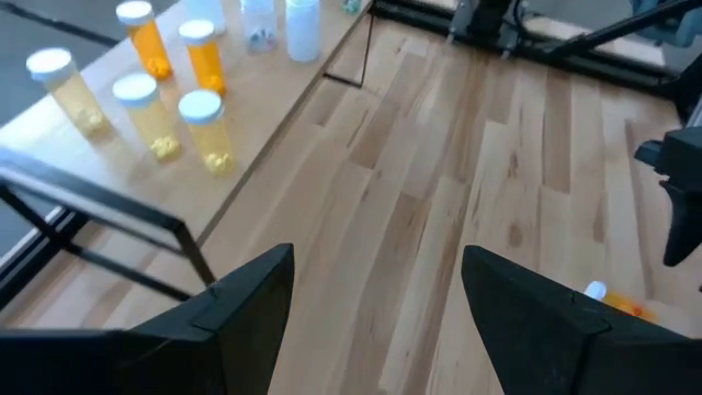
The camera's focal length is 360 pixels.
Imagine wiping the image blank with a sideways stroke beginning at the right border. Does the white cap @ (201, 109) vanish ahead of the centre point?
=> no
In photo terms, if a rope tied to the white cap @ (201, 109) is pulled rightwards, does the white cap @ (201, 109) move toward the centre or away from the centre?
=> toward the centre
